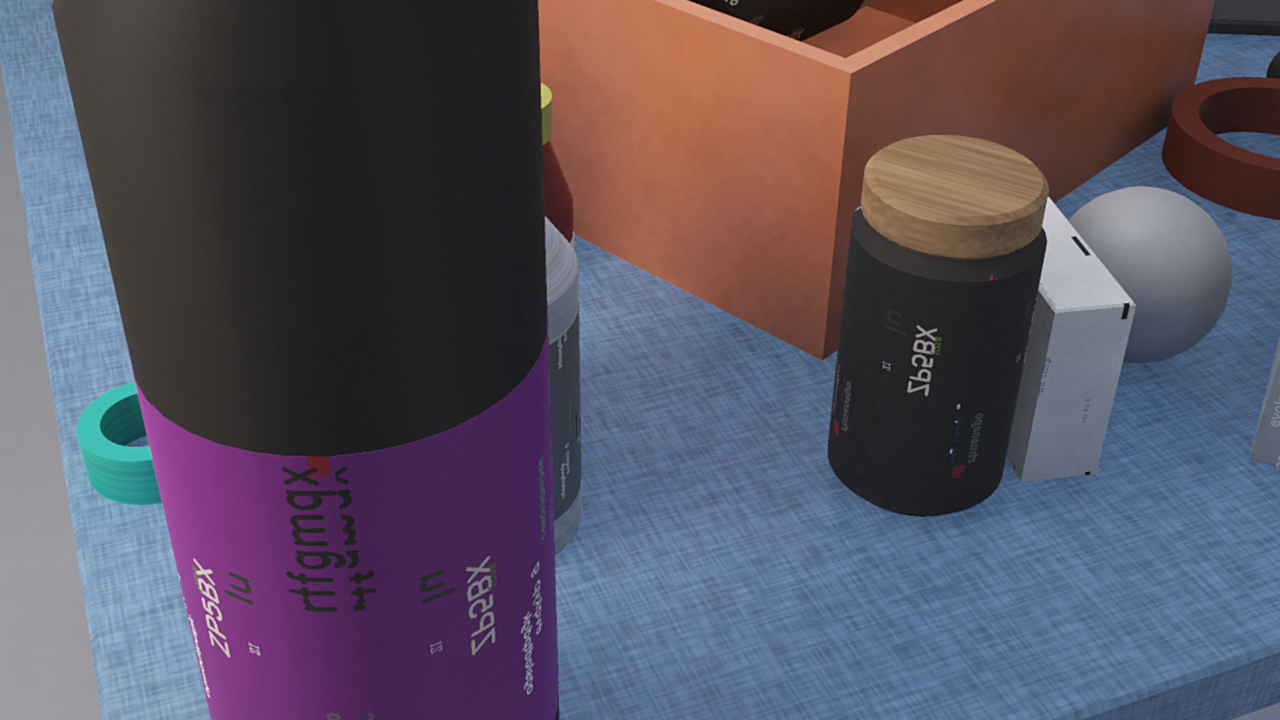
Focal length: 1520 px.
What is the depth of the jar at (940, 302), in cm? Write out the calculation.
True size ≈ 12.5 cm
Edge pixels: (917, 516), (959, 136)
Size in the image = √((959 − 917)² + (516 − 136)²) = 382 px
Depth = focal length × true size / size in the image = 1520 × 12.5 / 382 = 49.7 cm
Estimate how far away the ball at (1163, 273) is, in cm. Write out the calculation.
True size ≈ 6.3 cm
Edge pixels: (1129, 187), (1192, 346)
Size in the image = √((1192 − 1129)² + (346 − 187)²) = 171 px
Depth = focal length × true size / size in the image = 1520 × 6.3 / 171 = 56.0 cm
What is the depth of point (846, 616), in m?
0.475
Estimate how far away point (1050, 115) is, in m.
0.649
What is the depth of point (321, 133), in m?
0.253
